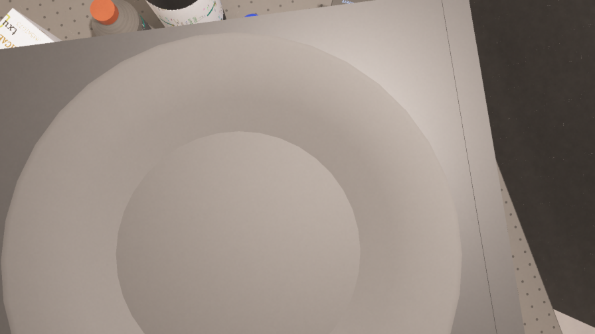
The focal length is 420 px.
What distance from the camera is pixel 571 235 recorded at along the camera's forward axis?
0.64m

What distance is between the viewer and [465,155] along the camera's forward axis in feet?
0.82

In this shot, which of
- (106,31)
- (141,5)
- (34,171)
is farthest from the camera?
(141,5)

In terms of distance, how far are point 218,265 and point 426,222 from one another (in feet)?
0.39

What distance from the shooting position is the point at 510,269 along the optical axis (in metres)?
0.25

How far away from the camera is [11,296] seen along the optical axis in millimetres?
217

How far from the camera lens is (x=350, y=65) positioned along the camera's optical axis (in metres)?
0.23

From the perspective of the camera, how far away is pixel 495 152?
2.532 ft

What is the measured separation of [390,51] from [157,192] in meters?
0.16

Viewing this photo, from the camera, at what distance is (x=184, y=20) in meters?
0.53

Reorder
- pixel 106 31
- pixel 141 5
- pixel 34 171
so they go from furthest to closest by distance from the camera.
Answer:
pixel 141 5 > pixel 106 31 > pixel 34 171

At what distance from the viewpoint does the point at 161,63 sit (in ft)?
0.75

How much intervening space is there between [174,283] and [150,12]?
542 mm

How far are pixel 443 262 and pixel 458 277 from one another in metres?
0.01

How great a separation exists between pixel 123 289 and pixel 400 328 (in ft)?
0.51

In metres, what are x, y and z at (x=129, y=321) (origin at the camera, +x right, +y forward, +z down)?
(-0.093, 0.235, 0.086)

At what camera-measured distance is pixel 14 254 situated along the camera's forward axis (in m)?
0.22

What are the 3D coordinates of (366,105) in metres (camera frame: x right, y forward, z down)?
(0.037, 0.231, -0.033)

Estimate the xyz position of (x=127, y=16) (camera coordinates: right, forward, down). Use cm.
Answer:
(-22.0, 54.9, -19.5)

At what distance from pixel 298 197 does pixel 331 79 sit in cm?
6.8

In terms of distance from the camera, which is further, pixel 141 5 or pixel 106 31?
pixel 141 5

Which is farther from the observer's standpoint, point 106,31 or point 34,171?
point 106,31
